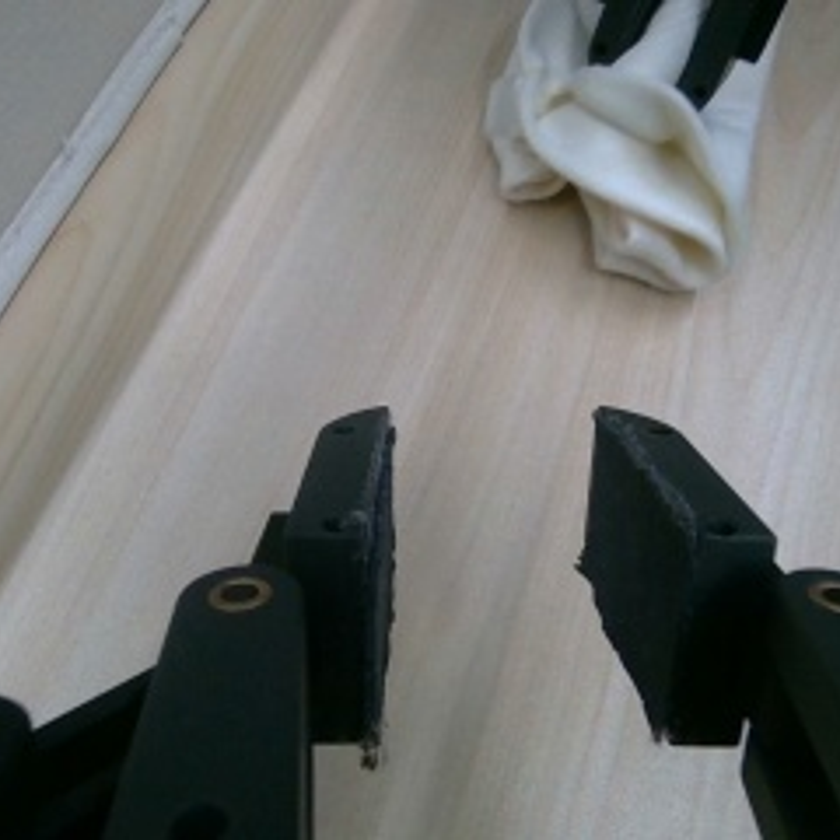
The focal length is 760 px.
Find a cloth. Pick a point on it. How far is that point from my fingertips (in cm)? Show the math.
Where the fingertips would meet: at (492, 471), depth ≈ 11.4 cm
Cloth: at (631, 159), depth ≈ 17.6 cm
Ahead = object depth - fingertip depth = 17.6 - 11.4 = 6.2 cm
Right of the fingertips ≈ 3.8 cm
Down from the fingertips ≈ -6.8 cm
Total distance = √(ahead² + right² + down²) = √(6.2² + 3.8² + (-6.8)²) = 10.0 cm
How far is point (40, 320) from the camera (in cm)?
18.2
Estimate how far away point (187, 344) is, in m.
0.181
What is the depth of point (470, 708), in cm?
15.5
